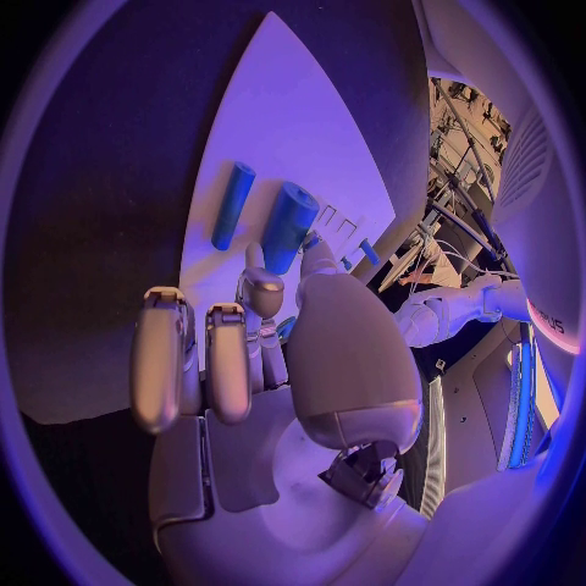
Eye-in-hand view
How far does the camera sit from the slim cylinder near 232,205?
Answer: 3.7 inches
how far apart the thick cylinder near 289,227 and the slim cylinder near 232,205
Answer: 1.8 inches
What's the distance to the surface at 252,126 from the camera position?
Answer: 3.1 inches
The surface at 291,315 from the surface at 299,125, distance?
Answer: 11.7 inches
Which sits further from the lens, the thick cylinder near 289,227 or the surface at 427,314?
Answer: The surface at 427,314
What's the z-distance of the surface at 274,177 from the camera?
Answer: 4.5 inches
